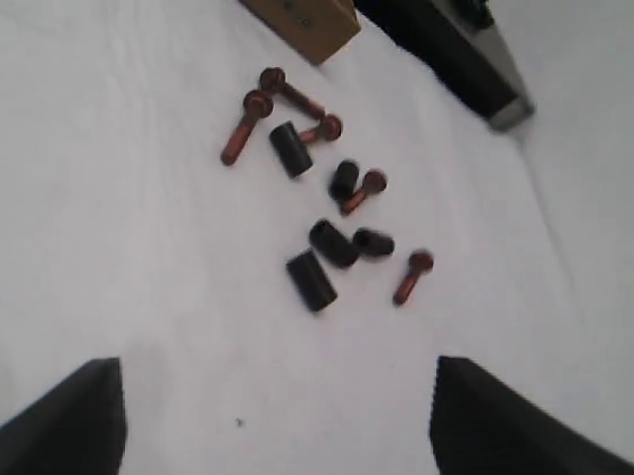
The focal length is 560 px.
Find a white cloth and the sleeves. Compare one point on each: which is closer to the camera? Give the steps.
White cloth: at (44, 227), depth ~ 22.8 cm
Sleeves: at (292, 151), depth ~ 38.3 cm
Comparison: 22.8 < 38.3
Answer: white cloth
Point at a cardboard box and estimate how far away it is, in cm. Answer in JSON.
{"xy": [307, 21], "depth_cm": 45.6}
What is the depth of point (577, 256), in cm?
84.6
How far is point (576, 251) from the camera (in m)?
0.848
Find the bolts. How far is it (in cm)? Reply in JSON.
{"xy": [239, 135], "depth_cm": 35.0}
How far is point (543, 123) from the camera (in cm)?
94.8
